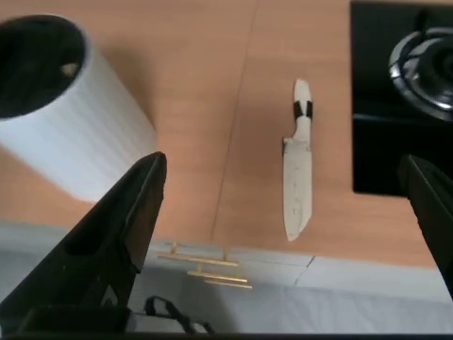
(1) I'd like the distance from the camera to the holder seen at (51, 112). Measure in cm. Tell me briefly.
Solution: It's about 28.5 centimeters away.
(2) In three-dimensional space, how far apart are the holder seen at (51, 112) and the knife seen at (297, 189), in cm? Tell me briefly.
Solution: Around 30.4 centimeters.
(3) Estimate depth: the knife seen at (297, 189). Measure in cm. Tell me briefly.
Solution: Approximately 44.1 centimeters.
